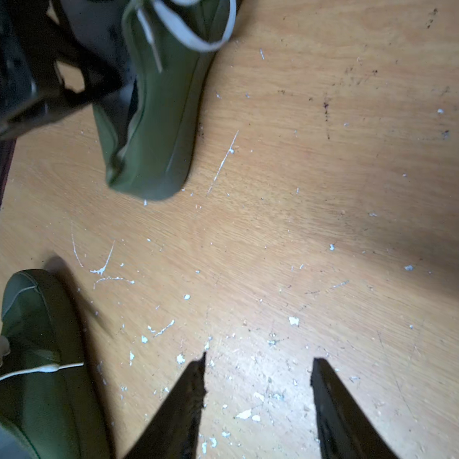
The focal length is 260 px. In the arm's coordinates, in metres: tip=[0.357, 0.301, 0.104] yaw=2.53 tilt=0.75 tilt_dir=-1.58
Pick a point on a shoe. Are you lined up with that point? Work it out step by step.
Shoe: pixel (18, 402)
Going straight down, the gripper lands at: (314, 324)
Error right in the picture ≈ -0.264 m
Error up in the picture ≈ -0.082 m
Picture right, in the arm's axes = (cos(yaw), sin(yaw)) = (cos(2.53), sin(2.53)) = (-0.819, 0.574)
Picture up, in the arm's axes = (-sin(yaw), cos(yaw)) = (-0.574, -0.819)
Move = error right × picture right + error up × picture up = -0.264 × (-0.819, 0.574) + (-0.082) × (-0.574, -0.819) = (0.263, -0.084) m
New position = tip + move = (0.357, 0.301) + (0.263, -0.084) = (0.620, 0.217) m
Distance to move = √(0.263² + (-0.084)²) = 0.276 m
Lined up (within 0.02 m)? 0.276 ≥ 0.02, so no
